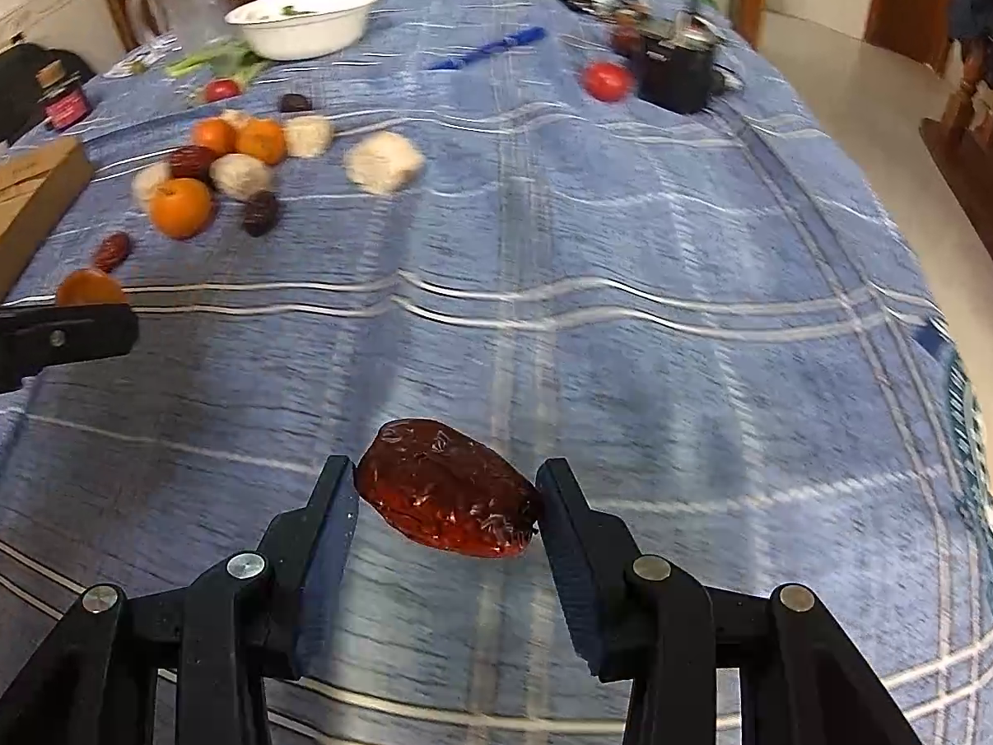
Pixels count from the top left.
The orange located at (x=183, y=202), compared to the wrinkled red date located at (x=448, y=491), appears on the left side in the image.
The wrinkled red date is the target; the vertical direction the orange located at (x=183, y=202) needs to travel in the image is down.
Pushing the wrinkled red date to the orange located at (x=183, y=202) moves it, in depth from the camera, farther
